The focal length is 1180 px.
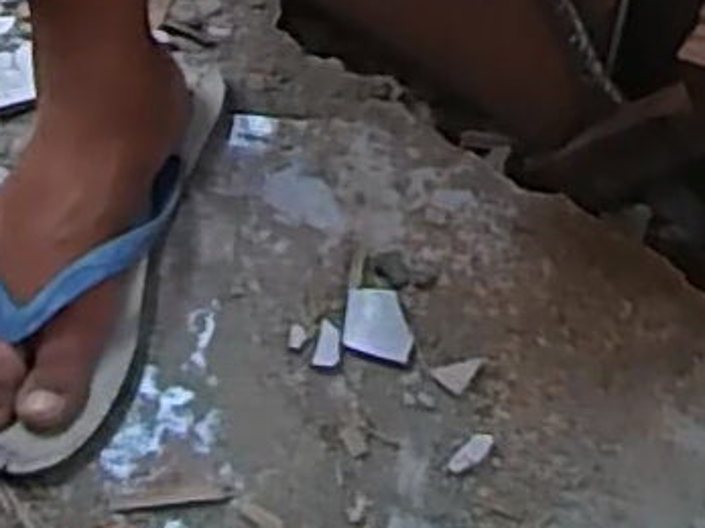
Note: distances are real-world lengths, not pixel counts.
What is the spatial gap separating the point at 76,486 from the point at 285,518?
0.11 m

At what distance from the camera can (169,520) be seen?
25.66 inches

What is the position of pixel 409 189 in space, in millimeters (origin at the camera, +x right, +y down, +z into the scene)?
(36, -45, 726)

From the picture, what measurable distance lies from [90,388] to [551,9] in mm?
319

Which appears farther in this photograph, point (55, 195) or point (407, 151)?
point (407, 151)

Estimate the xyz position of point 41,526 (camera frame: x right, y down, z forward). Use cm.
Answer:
(-15.3, 13.2, 65.7)

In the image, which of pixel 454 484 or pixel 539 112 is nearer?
pixel 454 484

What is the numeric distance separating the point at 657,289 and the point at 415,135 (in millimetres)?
180

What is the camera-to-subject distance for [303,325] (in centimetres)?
69.0

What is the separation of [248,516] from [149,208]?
0.19 meters

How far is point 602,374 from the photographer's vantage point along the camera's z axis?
2.172 feet

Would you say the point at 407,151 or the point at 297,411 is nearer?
the point at 297,411

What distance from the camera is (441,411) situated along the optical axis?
0.66 m

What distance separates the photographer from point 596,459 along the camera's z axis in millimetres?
648

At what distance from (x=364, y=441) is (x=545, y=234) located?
162mm

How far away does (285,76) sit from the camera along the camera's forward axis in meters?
0.78

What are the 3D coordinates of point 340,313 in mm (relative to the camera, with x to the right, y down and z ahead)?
(-5, 28, 690)

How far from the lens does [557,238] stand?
70.4cm

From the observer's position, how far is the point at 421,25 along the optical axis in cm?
75.6

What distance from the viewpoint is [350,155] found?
0.74 metres

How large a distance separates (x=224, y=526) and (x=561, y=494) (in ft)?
0.58
